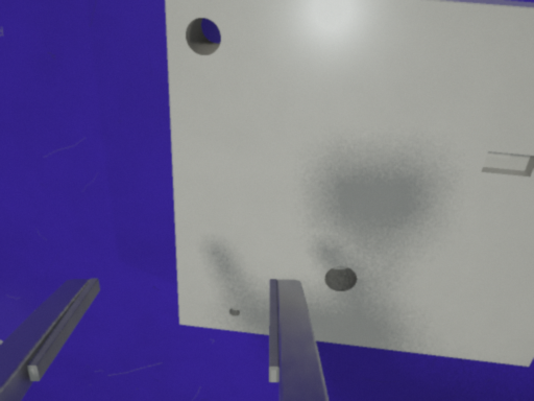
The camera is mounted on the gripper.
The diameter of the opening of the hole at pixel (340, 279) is 1.8 centimetres.
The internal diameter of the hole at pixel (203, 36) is 1.5 centimetres.
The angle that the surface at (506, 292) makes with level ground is 0°.
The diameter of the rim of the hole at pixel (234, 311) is 0.7 centimetres.
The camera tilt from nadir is 30°.
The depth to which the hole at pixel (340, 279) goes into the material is 2.0 centimetres.
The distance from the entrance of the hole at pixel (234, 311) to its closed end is 0.5 centimetres.
